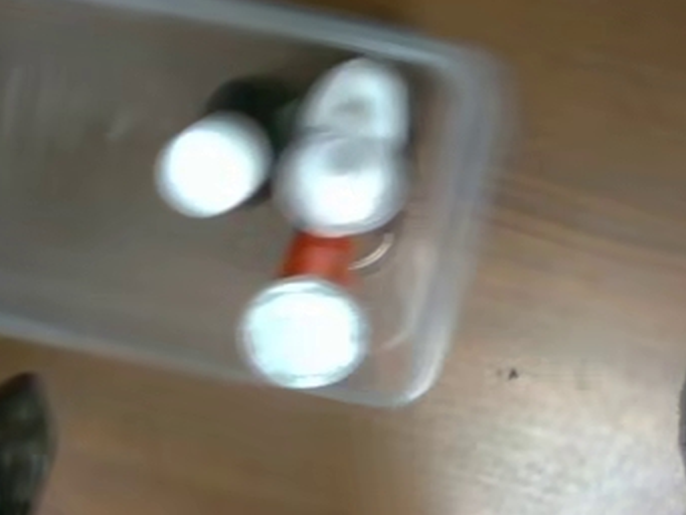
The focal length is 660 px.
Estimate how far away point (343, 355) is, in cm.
19.4
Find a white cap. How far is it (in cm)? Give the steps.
Pixel: (216, 159)
Opposite edges: (160, 192), (266, 139)
Size in pixels = sqrt((266 - 160)^2 + (192 - 139)^2) = 119 px
Physical size ≈ 3.8 cm
Depth = focal length * physical size / size in pixels = 660 * 3.8 / 119 = 21.1 cm
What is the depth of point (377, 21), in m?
0.310
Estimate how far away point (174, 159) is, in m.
0.207
